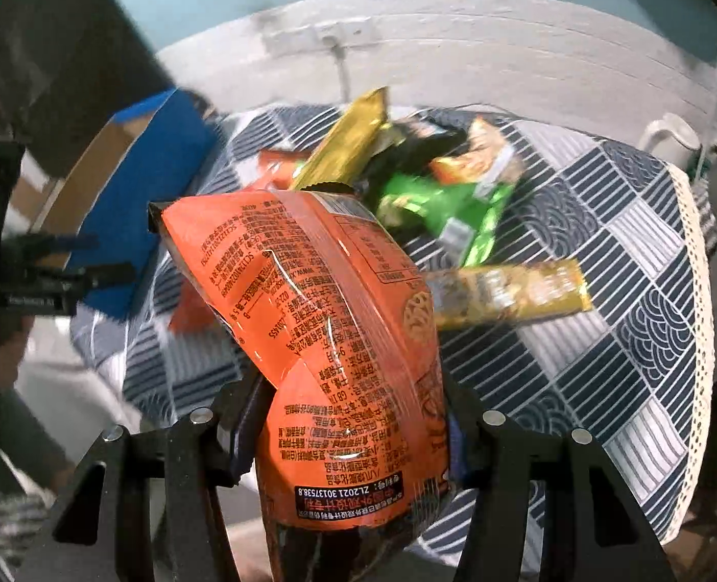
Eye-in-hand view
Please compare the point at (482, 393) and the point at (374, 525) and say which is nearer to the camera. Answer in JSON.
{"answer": "point at (374, 525)"}

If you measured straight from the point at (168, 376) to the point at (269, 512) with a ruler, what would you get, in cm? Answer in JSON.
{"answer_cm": 24.0}

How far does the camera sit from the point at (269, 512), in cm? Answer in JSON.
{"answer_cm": 7.0}

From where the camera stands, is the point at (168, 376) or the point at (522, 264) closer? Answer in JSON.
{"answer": "point at (522, 264)"}

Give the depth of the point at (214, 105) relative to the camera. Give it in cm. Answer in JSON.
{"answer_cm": 97.7}

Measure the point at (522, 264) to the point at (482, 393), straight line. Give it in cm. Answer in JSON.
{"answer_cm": 10.0}

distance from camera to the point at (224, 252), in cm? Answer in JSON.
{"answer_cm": 8.1}

